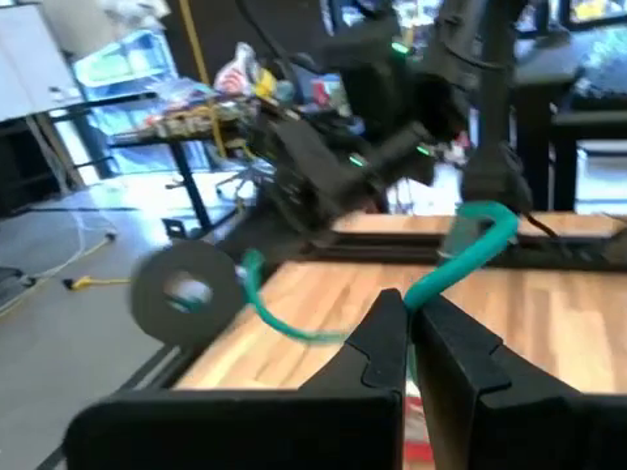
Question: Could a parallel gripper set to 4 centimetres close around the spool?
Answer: No

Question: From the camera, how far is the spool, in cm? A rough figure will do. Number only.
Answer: 27

